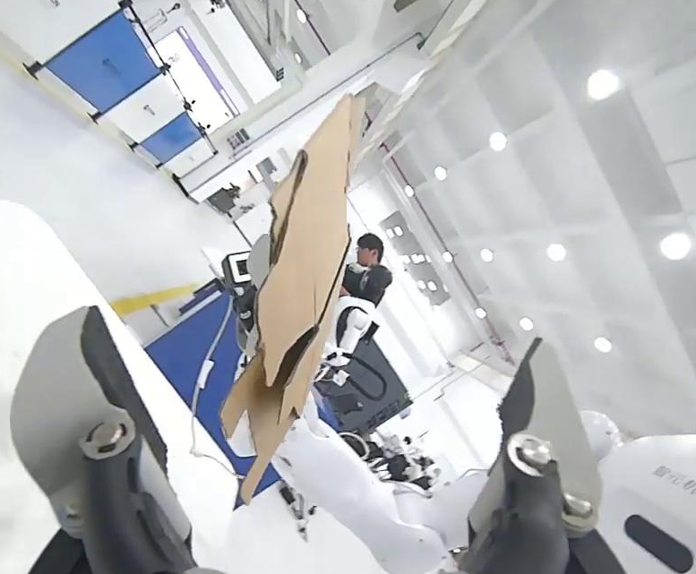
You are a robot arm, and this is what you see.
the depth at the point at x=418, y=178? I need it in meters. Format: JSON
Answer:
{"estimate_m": 7.614}
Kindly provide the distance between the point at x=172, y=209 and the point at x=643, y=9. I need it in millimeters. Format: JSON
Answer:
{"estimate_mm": 5391}
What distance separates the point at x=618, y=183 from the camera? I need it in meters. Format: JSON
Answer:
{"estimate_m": 4.657}
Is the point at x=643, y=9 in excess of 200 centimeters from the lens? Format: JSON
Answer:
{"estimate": true}
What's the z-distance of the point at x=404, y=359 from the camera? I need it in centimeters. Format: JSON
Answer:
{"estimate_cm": 759.3}
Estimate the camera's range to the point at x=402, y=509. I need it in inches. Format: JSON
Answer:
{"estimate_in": 21.8}
